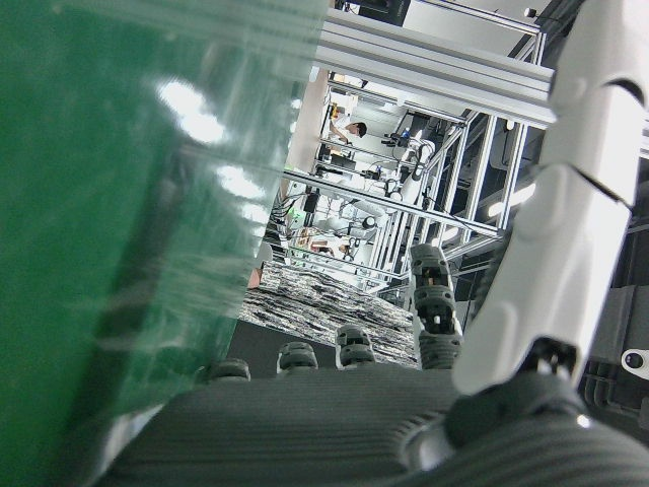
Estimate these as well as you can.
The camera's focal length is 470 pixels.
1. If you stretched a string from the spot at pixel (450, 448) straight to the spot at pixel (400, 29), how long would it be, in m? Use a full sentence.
The 3D distance between the spot at pixel (450, 448) and the spot at pixel (400, 29) comes to 0.545 meters.
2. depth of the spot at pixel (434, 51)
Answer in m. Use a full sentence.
From the lens, the spot at pixel (434, 51) is about 0.541 meters away.
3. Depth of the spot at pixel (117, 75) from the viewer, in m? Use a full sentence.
The camera is separated from the spot at pixel (117, 75) by 0.094 meters.
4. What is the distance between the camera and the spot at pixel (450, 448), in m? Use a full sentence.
The depth at the spot at pixel (450, 448) is 0.090 meters.
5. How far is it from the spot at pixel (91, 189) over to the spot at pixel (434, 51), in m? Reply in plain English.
Straight-line distance, the spot at pixel (91, 189) to the spot at pixel (434, 51): 0.522 meters.
